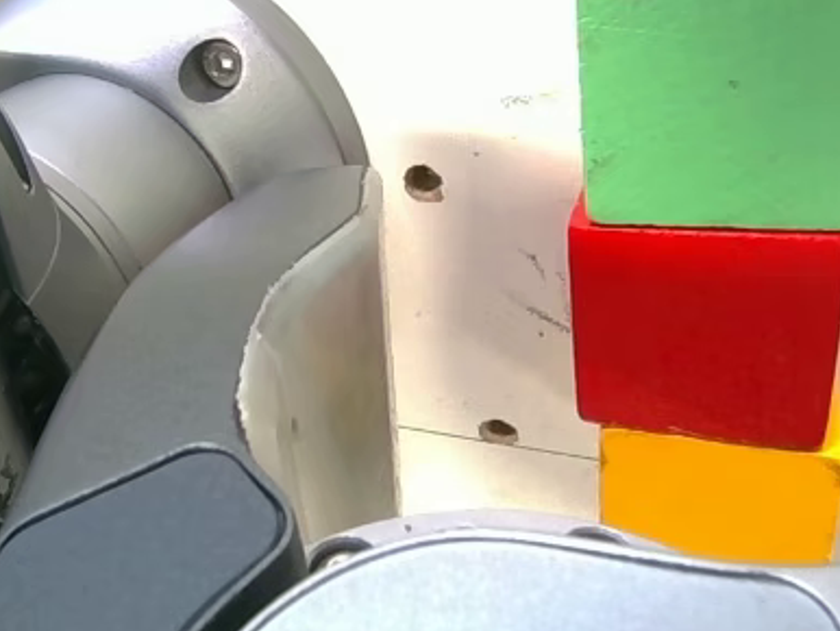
The small solid green cube seen at <743, 16> won't move. To reach it, does the red cube seen at <706, 329> go up or down in the image?
up

Tell me the move, in the camera's own directions (left/right, up/down, forward/back), that brings the yellow cube seen at <710, 499> to where the red cube seen at <706, 329> is. (Unit: centimetres) No need to be exact. Use signs: + is right and up and forward.
[-1, 3, -2]

Is the width of the red cube seen at <706, 329> larger than 10cm?
nope

Identify the direction, left or right, in which the small solid green cube seen at <743, 16> must move to be horizontally centred in the picture.
left

